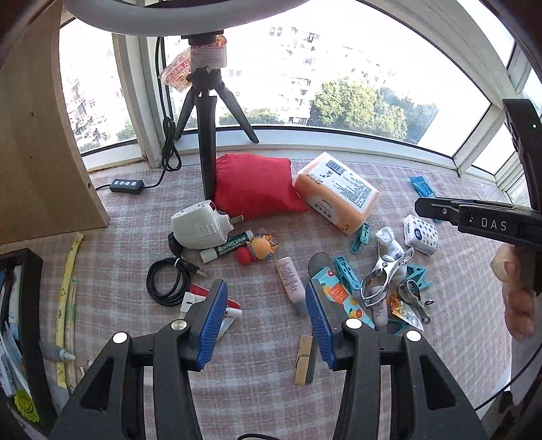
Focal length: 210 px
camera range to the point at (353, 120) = 14.6 inches
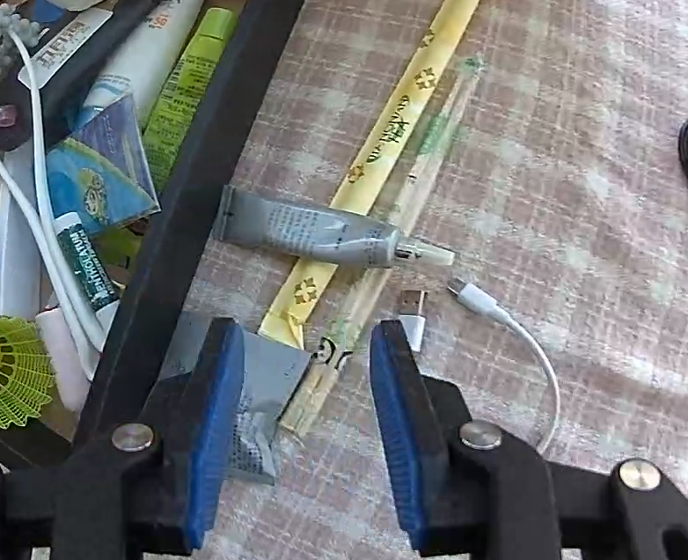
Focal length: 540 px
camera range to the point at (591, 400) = 9.2 inches
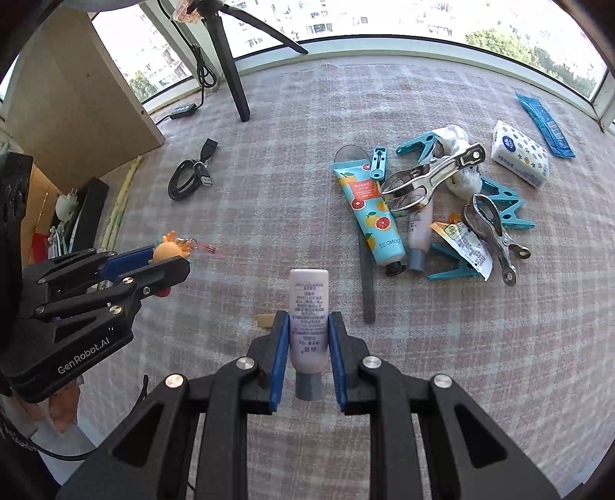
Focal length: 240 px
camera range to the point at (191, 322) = 8.7 inches
